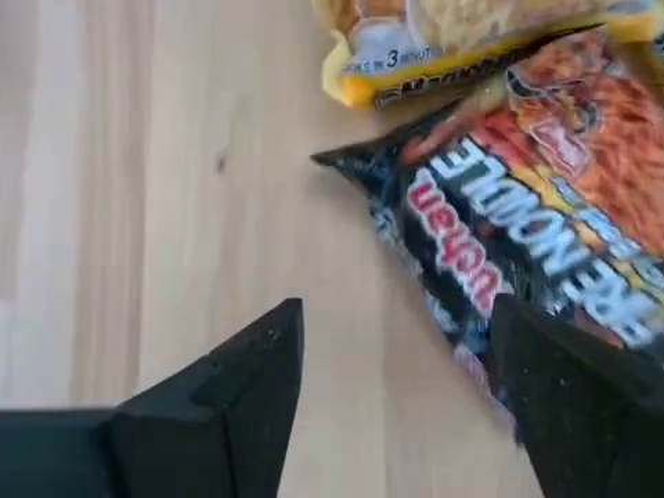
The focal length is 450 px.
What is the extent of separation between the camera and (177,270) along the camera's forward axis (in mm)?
164

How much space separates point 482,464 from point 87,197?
0.171 metres

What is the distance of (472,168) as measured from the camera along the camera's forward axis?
0.498ft

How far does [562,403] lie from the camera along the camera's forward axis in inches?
2.97

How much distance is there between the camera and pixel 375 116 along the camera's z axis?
0.178 m

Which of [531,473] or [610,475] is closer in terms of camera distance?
[610,475]

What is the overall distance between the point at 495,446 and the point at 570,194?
0.092 m

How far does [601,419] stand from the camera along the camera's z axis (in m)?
0.066

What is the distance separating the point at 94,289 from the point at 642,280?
18.4cm

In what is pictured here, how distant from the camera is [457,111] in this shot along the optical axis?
159 mm

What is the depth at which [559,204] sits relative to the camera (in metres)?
0.145

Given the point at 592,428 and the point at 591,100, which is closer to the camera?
the point at 592,428

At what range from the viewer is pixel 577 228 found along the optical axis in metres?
0.143

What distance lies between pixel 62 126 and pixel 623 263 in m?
0.202

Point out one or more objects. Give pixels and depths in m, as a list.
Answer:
- packet (574, 195): 0.146 m

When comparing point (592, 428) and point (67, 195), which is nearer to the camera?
point (592, 428)

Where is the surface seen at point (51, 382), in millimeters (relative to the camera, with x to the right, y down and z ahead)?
(-94, 45, 155)

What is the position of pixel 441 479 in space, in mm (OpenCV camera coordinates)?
(39, 81, 157)
